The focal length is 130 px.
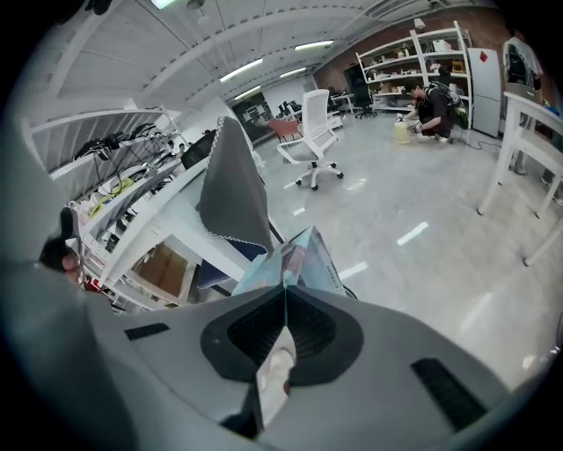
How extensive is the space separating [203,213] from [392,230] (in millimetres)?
962

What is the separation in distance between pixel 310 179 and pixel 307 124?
0.717 metres

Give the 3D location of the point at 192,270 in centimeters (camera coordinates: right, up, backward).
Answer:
(-83.8, -45.4, -99.0)

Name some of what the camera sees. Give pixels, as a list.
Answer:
- wrapper (295, 260)

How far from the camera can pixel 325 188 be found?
131.0cm

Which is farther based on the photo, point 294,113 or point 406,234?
point 294,113

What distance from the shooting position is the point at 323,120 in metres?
1.058

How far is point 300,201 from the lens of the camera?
133.2 cm

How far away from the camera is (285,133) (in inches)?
123.59

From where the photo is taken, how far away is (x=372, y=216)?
846 mm

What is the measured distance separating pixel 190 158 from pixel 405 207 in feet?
6.198

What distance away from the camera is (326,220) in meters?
1.004

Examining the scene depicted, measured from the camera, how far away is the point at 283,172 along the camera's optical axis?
2.107 m

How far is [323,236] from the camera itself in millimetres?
917

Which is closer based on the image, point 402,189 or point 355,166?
point 402,189

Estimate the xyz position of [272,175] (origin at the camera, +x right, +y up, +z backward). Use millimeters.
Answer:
(-245, 757, -2205)

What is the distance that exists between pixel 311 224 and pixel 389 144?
5.693 feet

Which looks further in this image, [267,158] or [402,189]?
[267,158]
